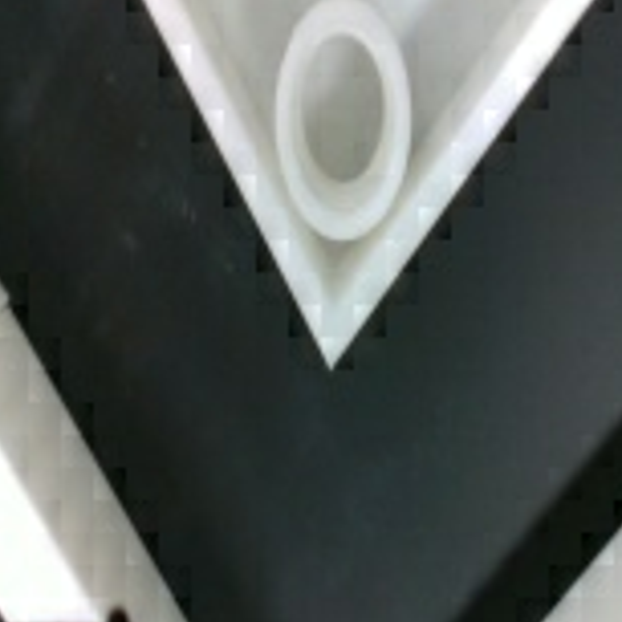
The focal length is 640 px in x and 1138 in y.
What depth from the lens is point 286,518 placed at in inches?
7.84

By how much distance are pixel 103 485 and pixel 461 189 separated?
11.6 cm

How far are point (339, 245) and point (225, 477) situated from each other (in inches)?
2.25

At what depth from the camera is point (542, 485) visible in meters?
0.20

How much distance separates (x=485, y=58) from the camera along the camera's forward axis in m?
0.17

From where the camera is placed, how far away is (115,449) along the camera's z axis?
0.20 metres

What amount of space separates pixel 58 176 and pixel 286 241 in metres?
0.07

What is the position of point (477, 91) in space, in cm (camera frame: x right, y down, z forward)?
(4.1, -3.0, 15.5)

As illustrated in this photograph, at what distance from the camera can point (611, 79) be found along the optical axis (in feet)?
0.58

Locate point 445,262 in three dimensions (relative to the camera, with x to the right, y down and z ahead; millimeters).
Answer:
(39, -8, 185)

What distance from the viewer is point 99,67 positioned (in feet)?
0.59

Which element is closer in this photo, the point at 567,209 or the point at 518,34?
the point at 518,34

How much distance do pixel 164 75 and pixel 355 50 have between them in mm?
52

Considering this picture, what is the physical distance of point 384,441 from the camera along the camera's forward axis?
0.19 metres

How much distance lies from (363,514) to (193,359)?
0.191ft

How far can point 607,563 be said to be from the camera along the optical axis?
0.19m

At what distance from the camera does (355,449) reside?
19.5 centimetres

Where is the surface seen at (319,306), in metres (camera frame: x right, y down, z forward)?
(0.002, -0.001, 0.156)

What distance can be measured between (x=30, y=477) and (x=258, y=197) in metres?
0.07

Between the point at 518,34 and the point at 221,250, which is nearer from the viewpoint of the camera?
the point at 518,34
